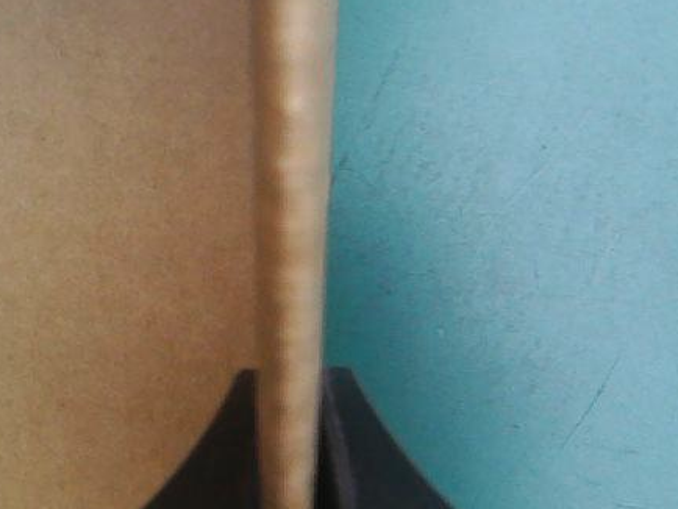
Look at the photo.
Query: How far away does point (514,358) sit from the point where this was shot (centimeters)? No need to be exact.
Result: 34
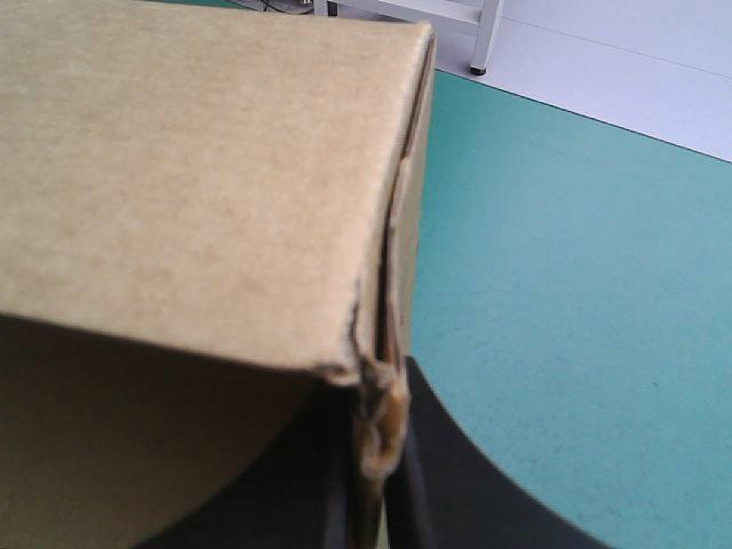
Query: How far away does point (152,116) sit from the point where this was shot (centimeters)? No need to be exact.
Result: 12
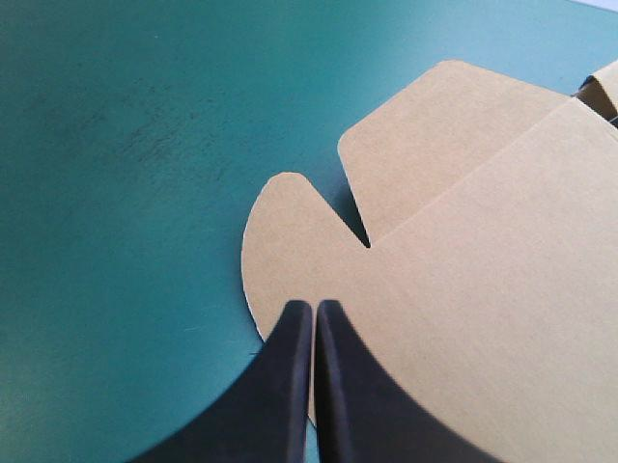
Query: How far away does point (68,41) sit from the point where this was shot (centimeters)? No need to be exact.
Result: 51
